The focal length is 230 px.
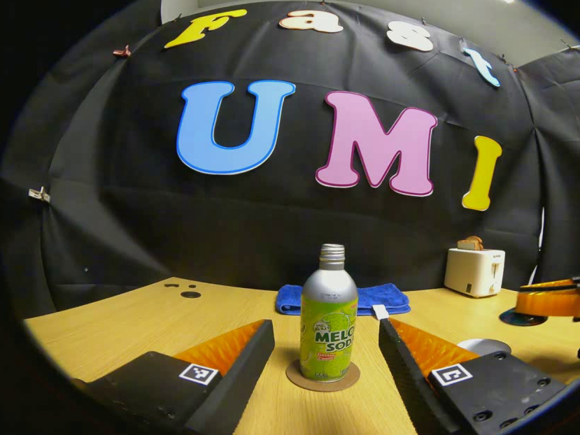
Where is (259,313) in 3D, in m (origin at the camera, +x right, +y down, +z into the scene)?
(-0.062, 0.197, 0.373)

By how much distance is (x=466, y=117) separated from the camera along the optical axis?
450 millimetres

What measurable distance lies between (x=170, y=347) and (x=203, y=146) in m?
0.454

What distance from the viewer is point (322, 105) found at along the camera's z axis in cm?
46.1

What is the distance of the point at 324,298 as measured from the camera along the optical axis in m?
0.184

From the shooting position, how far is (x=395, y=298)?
1.354 feet

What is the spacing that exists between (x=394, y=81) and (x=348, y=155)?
0.965 ft

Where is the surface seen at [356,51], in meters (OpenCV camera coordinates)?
(0.158, -0.536, 0.444)

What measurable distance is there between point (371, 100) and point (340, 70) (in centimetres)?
12.8

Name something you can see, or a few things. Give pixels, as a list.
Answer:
- desk [110,326]
- water bottle [328,324]

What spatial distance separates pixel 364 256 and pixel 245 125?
1.451ft

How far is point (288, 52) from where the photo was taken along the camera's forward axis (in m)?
0.453

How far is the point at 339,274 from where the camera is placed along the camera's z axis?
196 mm

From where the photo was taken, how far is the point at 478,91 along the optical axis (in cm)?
43.7

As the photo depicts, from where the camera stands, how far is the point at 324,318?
0.598 ft
